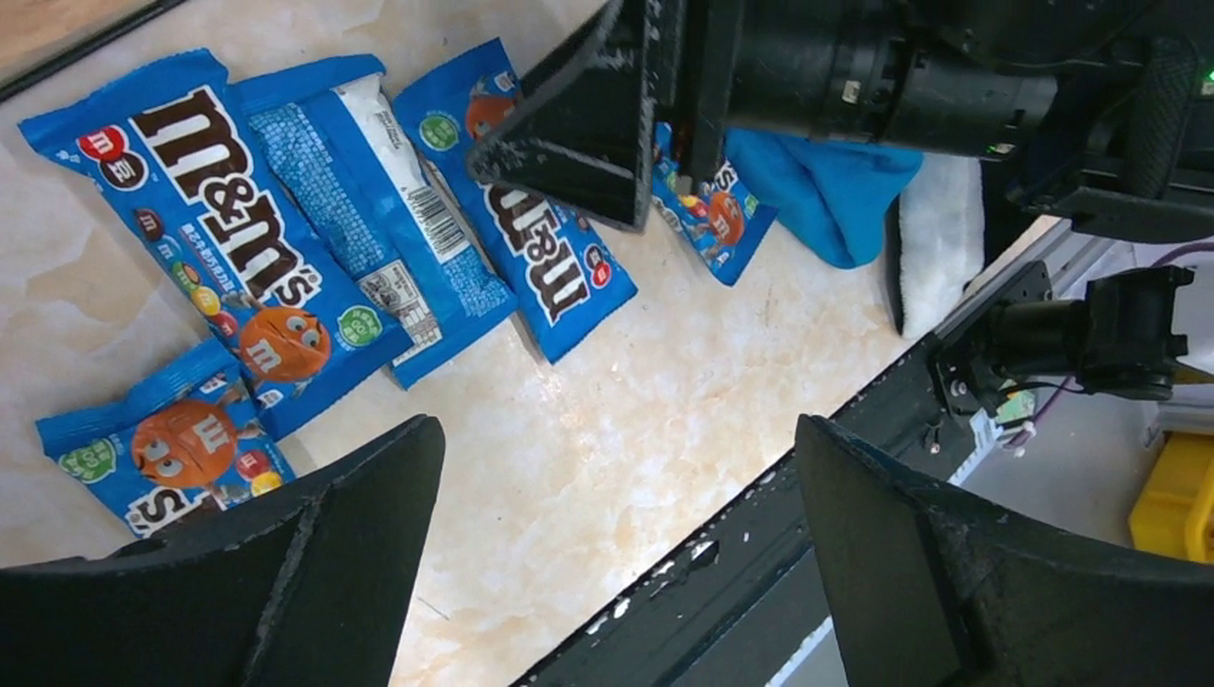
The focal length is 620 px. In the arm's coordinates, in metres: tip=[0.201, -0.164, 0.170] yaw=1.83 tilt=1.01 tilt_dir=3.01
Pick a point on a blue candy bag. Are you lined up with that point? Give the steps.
Blue candy bag: pixel (171, 451)
Spot straight below the gripper: (438, 394)
Offset right in the picture: about -0.099 m
Offset up in the picture: about -0.017 m
Picture right, in the arm's axes = (cos(yaw), sin(yaw)) = (cos(1.83), sin(1.83)) = (-0.256, 0.967)
Picture up, in the arm's axes = (-sin(yaw), cos(yaw)) = (-0.967, -0.256)
Move = offset right * picture right + offset up * picture up = -0.099 * (-0.256, 0.967) + (-0.017) * (-0.967, -0.256) = (0.042, -0.091) m
Goal = tip + move = (0.201, -0.164) + (0.042, -0.091) = (0.243, -0.255) m
Distance to move = sqrt(0.042^2 + (-0.091)^2) = 0.100 m
Lined up (within 0.02 m)? 0.100 >= 0.02, so no
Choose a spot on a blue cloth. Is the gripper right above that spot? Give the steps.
Blue cloth: pixel (832, 185)
Spot straight below the gripper: (438, 394)
Offset right in the picture: about 0.225 m
Offset up in the picture: about 0.123 m
Picture right, in the arm's axes = (cos(yaw), sin(yaw)) = (cos(1.83), sin(1.83)) = (-0.256, 0.967)
Picture up, in the arm's axes = (-sin(yaw), cos(yaw)) = (-0.967, -0.256)
Move = offset right * picture right + offset up * picture up = 0.225 * (-0.256, 0.967) + 0.123 * (-0.967, -0.256) = (-0.177, 0.186) m
Goal = tip + move = (0.201, -0.164) + (-0.177, 0.186) = (0.024, 0.022) m
Distance to move = sqrt((-0.177)^2 + 0.186^2) = 0.257 m
Lined up (within 0.02 m)? 0.257 >= 0.02, so no
